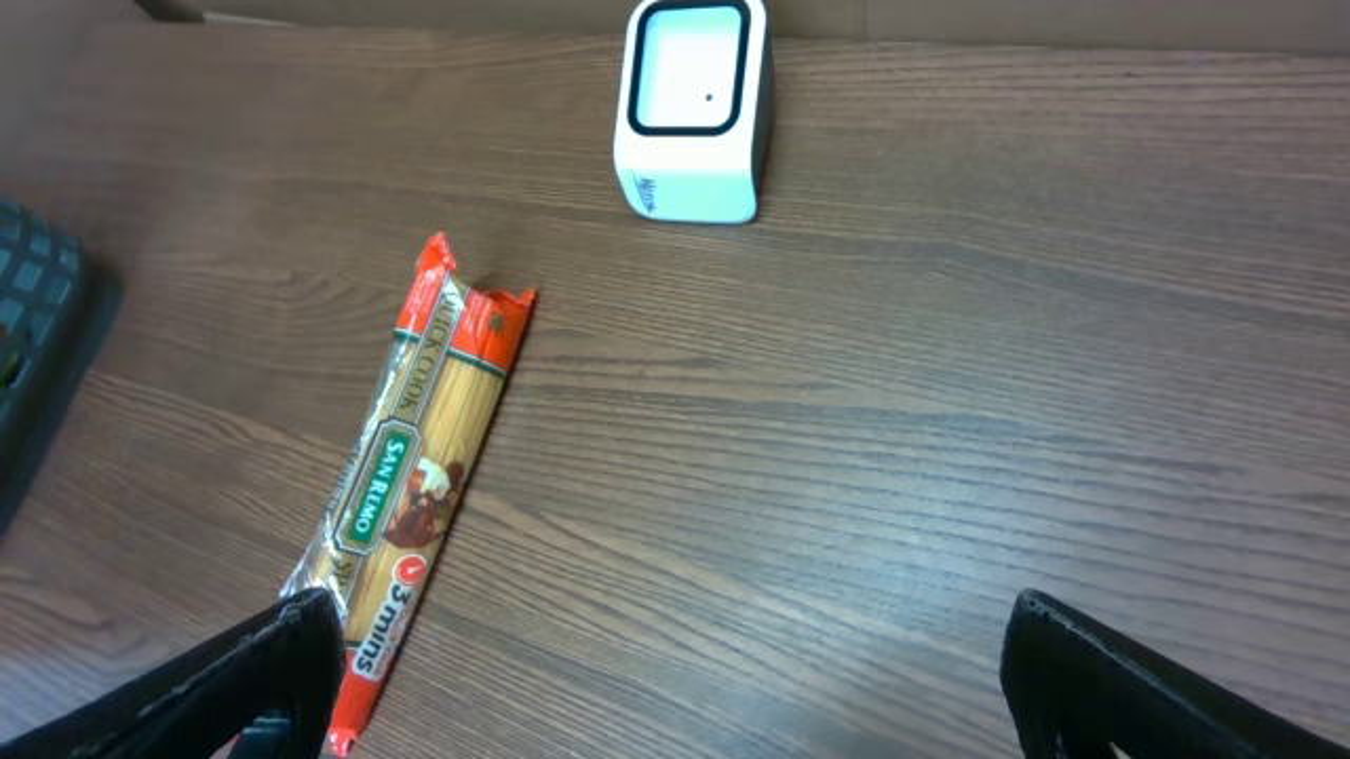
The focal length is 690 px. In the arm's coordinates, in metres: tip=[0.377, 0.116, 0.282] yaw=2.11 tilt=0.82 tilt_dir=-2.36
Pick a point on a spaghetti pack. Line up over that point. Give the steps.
Spaghetti pack: at (372, 551)
Spot straight below the gripper: (812, 632)
Offset right in the picture ≈ -0.248 m
Offset up in the picture ≈ 0.043 m
Picture right, in the arm's axes = (cos(yaw), sin(yaw)) = (cos(2.11), sin(2.11)) = (-0.513, 0.858)
Picture up, in the arm's axes = (-sin(yaw), cos(yaw)) = (-0.858, -0.513)
Move = offset right × picture right + offset up × picture up = -0.248 × (-0.513, 0.858) + 0.043 × (-0.858, -0.513) = (0.090, -0.235) m
Goal = tip + move = (0.377, 0.116) + (0.090, -0.235) = (0.467, -0.119) m
Distance to move = √(0.090² + (-0.235)²) = 0.252 m
Lined up before moving (within 0.02 m)? 0.252 ≥ 0.02, so no
